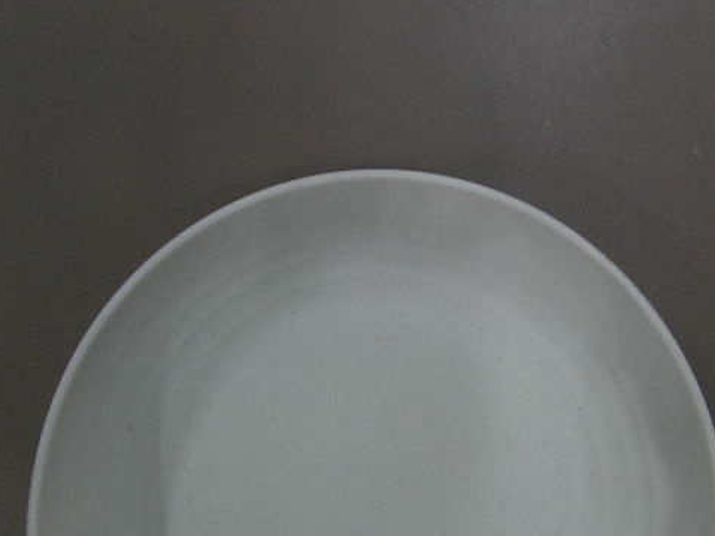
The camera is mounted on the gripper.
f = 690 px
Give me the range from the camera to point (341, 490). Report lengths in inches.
8.5 inches

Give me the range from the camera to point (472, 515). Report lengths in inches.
8.4 inches

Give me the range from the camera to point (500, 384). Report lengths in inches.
8.6 inches

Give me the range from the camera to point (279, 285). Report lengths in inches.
8.8 inches

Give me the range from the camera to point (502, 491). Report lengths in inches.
8.4 inches

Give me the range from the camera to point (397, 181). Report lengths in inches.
8.6 inches

